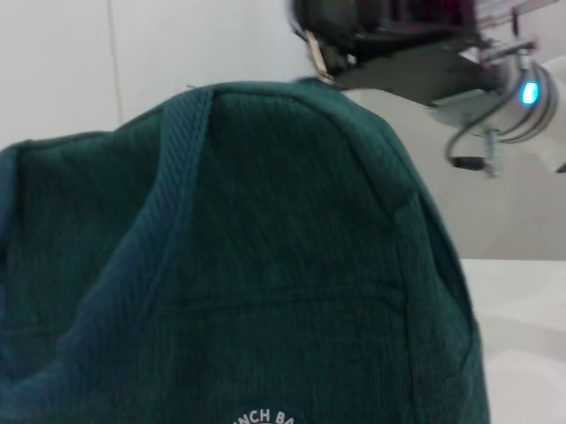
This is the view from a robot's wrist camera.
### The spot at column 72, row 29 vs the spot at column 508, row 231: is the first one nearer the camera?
yes

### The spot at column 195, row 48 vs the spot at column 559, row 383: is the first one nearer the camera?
no

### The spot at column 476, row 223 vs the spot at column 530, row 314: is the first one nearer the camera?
no

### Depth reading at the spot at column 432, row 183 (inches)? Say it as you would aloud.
sixty-five inches

